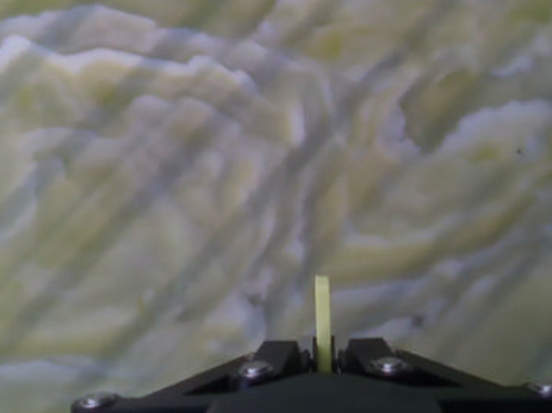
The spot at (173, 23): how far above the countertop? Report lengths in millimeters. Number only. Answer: 0
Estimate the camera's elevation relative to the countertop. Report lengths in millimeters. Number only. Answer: 332
